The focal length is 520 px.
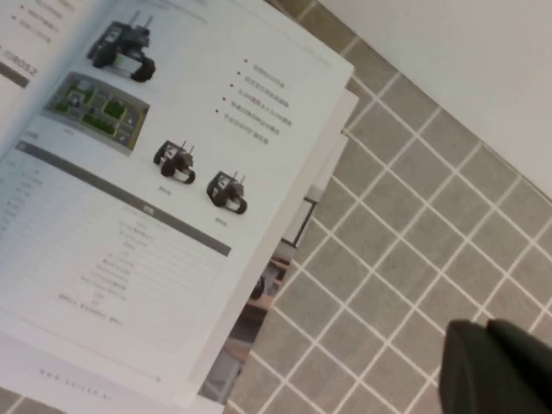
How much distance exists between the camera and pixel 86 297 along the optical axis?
34.5 centimetres

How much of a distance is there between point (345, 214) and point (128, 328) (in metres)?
0.200

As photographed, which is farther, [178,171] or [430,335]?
[430,335]

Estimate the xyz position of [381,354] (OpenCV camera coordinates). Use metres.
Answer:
(0.090, 0.113, 0.439)

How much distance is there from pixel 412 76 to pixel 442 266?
16.9 cm

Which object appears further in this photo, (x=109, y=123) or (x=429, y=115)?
(x=429, y=115)

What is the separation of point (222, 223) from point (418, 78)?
0.225 meters

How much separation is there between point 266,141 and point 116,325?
162 millimetres

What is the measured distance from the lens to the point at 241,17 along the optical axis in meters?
0.371

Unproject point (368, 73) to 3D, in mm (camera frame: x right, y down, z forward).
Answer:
(83, -128, 464)

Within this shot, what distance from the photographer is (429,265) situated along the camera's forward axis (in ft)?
1.498

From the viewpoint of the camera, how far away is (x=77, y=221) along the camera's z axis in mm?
348

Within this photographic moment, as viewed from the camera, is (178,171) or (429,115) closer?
(178,171)

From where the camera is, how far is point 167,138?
1.171 feet

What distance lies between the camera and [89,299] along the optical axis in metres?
0.345

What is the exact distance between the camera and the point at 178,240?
362 millimetres

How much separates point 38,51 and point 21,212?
0.132m

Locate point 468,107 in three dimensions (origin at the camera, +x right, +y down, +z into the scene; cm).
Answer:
(16.6, -9.5, 45.0)

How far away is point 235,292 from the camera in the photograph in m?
0.407

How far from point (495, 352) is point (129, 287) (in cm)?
29.0

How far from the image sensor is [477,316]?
46.0 cm
